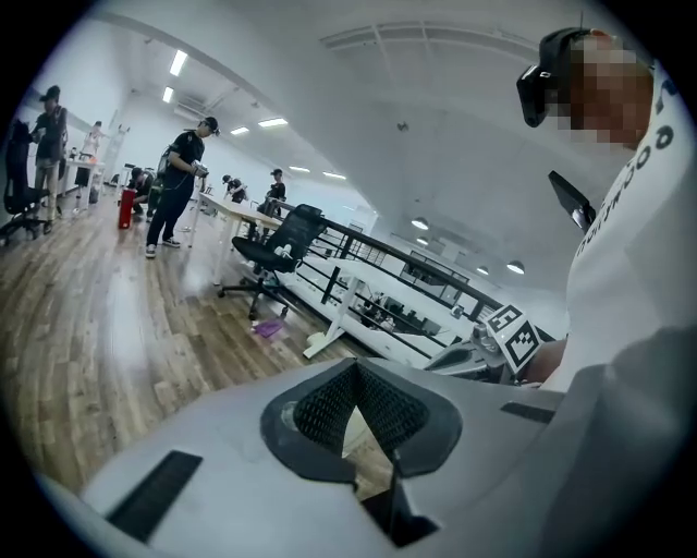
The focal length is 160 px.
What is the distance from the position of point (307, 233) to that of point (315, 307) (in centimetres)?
82.8

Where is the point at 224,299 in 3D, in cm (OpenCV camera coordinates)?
(-117.1, 18.2, 128.6)

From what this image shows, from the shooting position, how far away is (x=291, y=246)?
1.556 meters

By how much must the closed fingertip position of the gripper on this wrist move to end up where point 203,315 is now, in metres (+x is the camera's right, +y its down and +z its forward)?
(-1.144, 0.222, 0.875)

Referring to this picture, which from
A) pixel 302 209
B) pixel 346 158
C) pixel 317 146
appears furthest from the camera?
pixel 346 158

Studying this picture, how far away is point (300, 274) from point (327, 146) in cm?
245.9

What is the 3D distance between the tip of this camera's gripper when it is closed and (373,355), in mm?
1604

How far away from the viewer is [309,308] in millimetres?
1850

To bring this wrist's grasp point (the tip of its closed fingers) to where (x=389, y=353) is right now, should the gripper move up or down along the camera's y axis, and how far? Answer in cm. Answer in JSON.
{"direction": "down", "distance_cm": 69.3}

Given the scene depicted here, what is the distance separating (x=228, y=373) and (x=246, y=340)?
0.314 m

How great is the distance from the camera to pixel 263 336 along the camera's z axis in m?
1.149

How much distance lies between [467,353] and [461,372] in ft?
0.139

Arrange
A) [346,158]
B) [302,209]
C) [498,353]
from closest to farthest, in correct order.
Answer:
[498,353]
[302,209]
[346,158]

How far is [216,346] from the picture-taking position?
2.765 feet

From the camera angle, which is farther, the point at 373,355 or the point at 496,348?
the point at 373,355

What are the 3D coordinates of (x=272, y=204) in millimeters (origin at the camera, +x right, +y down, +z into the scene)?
(-1201, -1132, 2216)

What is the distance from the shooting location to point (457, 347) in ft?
0.869

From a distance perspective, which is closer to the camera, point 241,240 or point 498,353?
point 498,353

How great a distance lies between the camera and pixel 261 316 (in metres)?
1.350

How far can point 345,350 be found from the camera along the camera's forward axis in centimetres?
145.5

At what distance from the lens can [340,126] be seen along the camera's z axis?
87.85 inches

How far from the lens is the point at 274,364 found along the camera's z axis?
0.971 m

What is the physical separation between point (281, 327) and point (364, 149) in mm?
3557

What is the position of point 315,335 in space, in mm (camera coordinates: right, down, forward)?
(-332, 497, 1405)

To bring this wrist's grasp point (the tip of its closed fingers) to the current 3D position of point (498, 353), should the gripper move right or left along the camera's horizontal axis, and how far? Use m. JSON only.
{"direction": "right", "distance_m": 0.216}

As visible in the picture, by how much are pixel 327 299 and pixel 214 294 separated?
1.189 m

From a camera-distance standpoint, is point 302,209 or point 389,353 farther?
point 302,209
